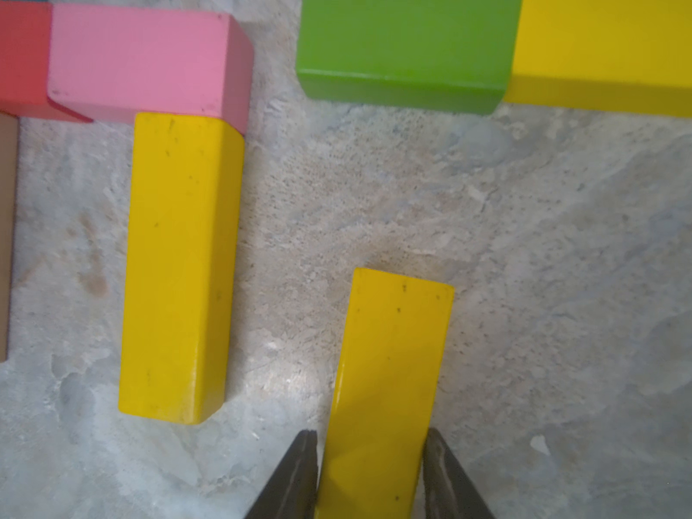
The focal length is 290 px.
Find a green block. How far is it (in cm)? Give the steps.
Pixel: (398, 52)
Opposite edges: (298, 40), (512, 58)
Apparent size = sqrt((512 - 298)^2 + (58 - 40)^2) = 215 px
True size ≈ 6.2 cm
Depth = focal length * true size / apparent size = 290 * 6.2 / 215 = 8.4 cm
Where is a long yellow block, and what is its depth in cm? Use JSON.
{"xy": [646, 56], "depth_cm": 7.8}
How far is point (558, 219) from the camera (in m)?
0.09
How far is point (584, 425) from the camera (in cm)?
9.7
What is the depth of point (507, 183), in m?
0.10
